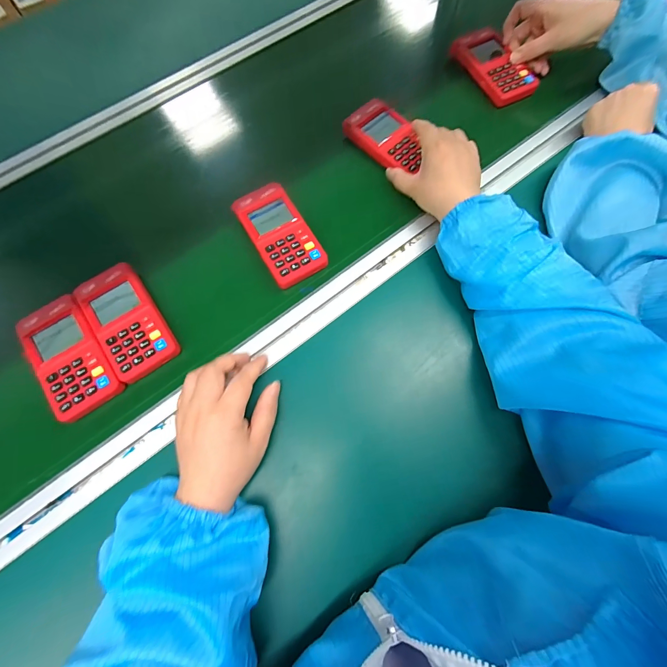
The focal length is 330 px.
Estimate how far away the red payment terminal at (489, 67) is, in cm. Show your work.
Edges: (465, 34), (524, 98)
Actual size ≈ 13.3 cm
Size in the image = √((524 - 465)² + (98 - 34)²) = 87 px
Depth = focal length × actual size / size in the image = 330 × 13.3 / 87 = 50.4 cm
